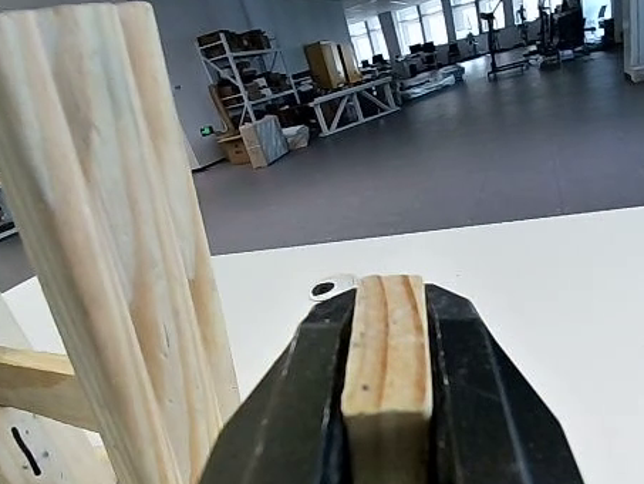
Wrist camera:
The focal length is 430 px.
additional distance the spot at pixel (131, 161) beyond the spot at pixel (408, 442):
57 mm
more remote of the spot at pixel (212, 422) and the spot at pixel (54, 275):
The spot at pixel (212, 422)
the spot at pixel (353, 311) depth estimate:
78 mm
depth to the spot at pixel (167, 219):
126 mm
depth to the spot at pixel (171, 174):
127 mm
